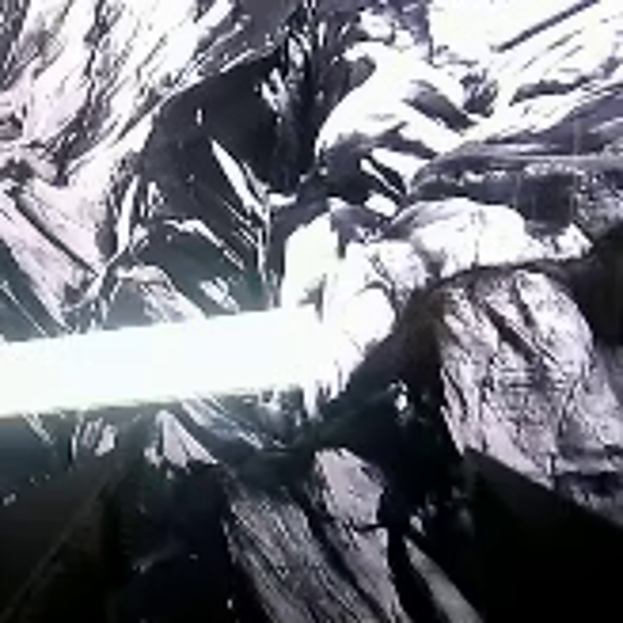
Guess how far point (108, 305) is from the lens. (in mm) 355 mm
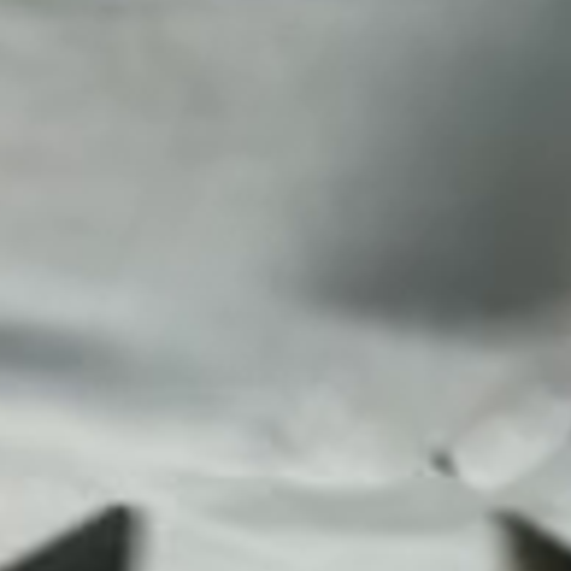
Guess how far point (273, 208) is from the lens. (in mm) 216 mm
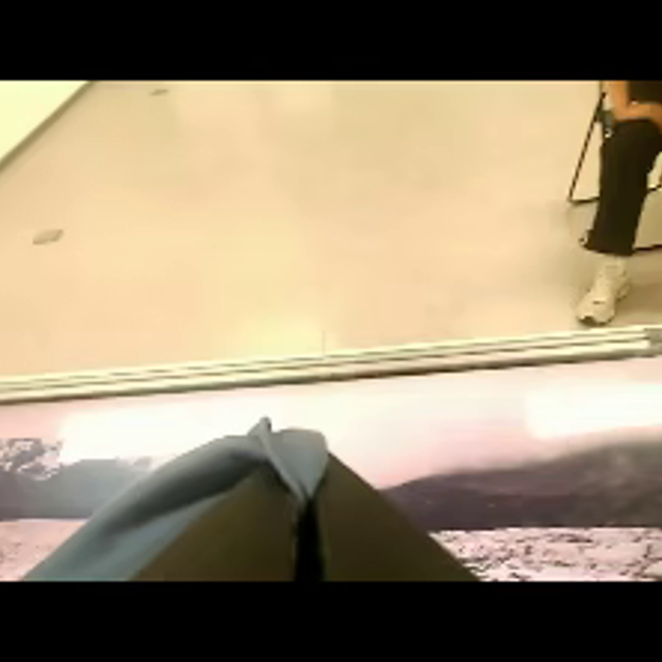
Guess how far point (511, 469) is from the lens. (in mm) 927 mm
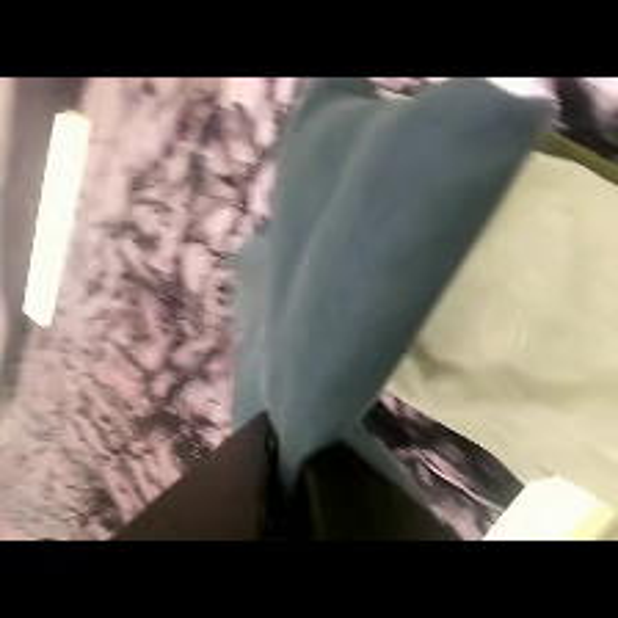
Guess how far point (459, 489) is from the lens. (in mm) 499 mm
